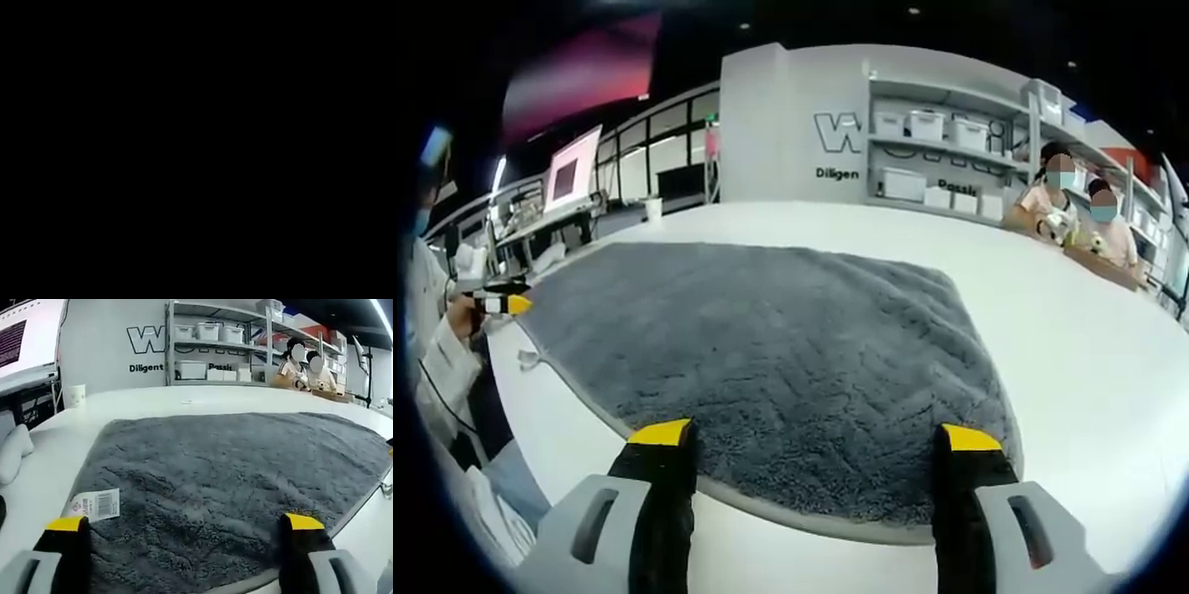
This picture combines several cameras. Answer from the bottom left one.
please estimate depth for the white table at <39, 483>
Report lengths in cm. 13.6 centimetres
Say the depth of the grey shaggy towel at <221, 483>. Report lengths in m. 0.159 metres
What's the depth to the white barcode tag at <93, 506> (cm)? 11.6 centimetres
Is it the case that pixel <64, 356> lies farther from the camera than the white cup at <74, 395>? Yes
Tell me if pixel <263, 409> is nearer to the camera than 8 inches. No
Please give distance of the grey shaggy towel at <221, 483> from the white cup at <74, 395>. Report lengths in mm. 647 millimetres
